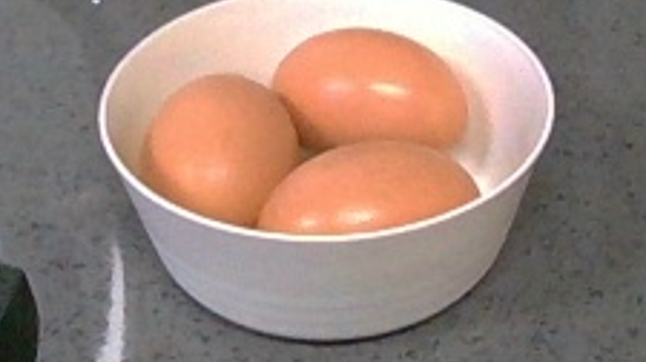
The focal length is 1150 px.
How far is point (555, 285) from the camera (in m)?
0.307
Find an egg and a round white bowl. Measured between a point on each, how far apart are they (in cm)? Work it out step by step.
Egg: at (219, 147), depth ≈ 29.4 cm
Round white bowl: at (377, 282), depth ≈ 27.0 cm
Offset across the image ≈ 5.0 cm
Depth offset = 29.4 - 27.0 = 2.4 cm
Distance = √(offset across the image² + depth offset²) = √(5.0² + 2.4²) = 5.5 cm
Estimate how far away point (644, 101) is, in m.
0.384
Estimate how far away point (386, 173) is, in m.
0.279
